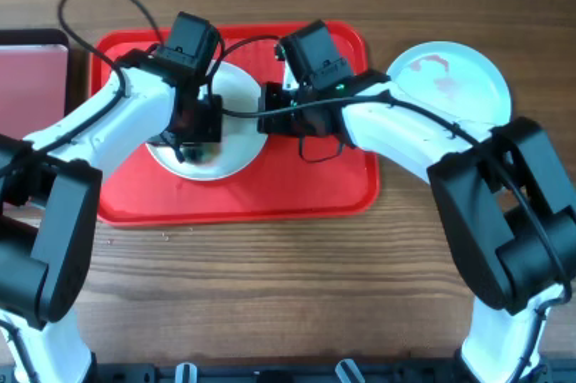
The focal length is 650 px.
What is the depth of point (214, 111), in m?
0.84
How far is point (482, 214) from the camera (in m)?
0.49
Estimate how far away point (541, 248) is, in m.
0.49
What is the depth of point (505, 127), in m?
0.51
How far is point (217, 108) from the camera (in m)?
0.84
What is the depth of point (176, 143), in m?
0.83
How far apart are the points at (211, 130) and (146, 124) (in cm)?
22.3
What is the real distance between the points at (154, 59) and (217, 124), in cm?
18.4
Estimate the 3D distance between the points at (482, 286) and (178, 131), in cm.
40.8
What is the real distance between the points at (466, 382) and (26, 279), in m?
0.48
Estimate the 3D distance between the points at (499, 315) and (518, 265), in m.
0.07
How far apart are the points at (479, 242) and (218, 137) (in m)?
0.41
